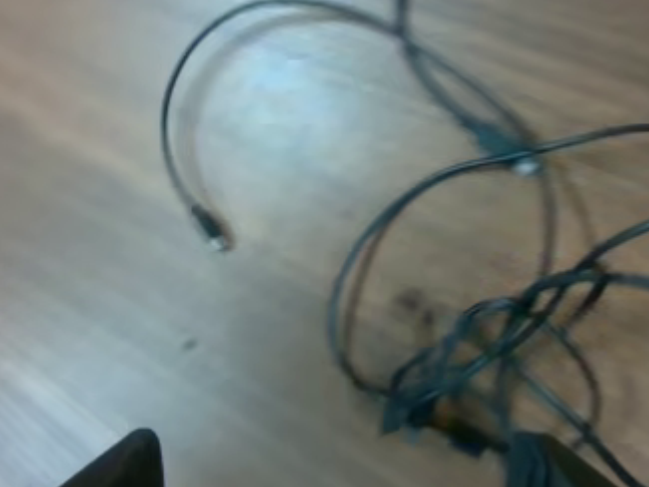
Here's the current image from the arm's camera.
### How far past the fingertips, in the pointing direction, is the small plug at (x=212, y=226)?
25.4 cm along the approach axis.

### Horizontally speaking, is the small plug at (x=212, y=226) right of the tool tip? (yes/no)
no

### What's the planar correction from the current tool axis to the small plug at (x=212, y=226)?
It's 7.5 cm left and 7.8 cm down.

